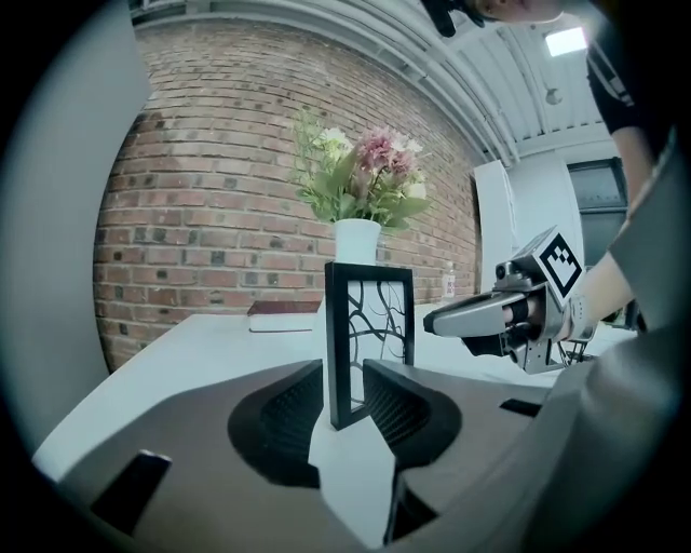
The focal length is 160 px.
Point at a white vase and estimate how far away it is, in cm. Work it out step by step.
Position in the image: (355, 240)
Opposite edges: (335, 241), (377, 241)
Size in pixels = 377 − 335 = 42 px
True size ≈ 4.8 cm
Distance from the camera = focal length × true size / size in pixels = 160 × 4.8 / 42 = 18.3 cm
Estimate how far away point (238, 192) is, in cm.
42.0
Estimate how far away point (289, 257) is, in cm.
50.8
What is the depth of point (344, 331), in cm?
13.1
